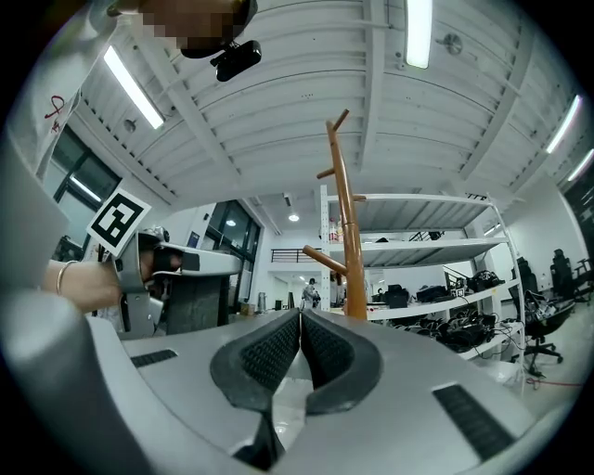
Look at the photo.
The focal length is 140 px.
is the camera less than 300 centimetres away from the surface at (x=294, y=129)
yes
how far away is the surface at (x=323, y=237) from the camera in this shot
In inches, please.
36.5
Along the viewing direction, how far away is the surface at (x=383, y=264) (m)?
1.307
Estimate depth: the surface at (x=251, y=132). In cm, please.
151.0
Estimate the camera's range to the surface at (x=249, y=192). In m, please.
2.243
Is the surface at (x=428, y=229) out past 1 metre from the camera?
yes
